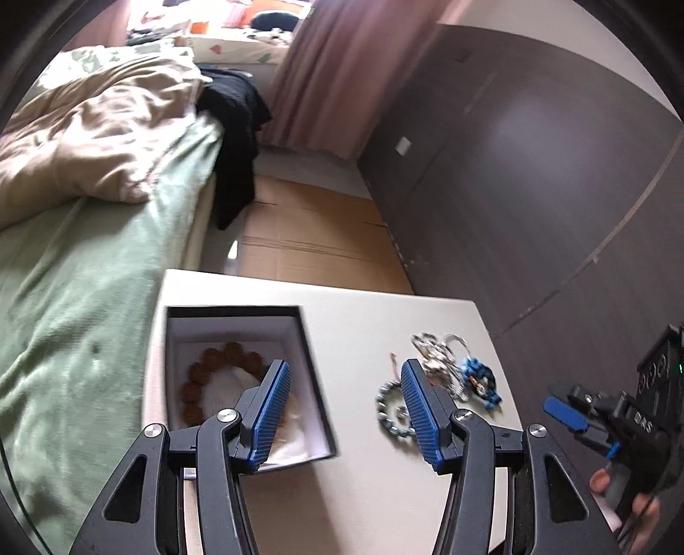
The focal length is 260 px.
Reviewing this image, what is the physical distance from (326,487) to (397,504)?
2.81 inches

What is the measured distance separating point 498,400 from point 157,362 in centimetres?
38.7

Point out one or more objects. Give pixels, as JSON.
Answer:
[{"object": "green sheet", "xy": [76, 299]}, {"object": "brown bead bracelet", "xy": [204, 375]}]

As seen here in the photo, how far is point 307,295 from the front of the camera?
0.923 ft

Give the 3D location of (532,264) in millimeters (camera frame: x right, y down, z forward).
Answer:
(522, -90, 592)

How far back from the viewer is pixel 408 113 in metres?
1.115

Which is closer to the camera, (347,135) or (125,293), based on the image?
(125,293)

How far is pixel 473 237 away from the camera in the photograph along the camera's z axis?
79.3 cm

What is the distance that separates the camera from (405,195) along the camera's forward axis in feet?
3.737

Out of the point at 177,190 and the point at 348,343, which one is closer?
the point at 348,343

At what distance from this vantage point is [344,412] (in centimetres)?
22.2

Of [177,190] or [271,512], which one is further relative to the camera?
[177,190]

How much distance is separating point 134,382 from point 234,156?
73.0 cm

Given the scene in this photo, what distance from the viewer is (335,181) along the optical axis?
4.528ft

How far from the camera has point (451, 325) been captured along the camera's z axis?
13.70 inches

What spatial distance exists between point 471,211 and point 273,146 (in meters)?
1.179

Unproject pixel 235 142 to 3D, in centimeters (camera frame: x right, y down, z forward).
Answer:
(-31.5, -44.7, 61.9)

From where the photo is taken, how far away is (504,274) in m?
0.678
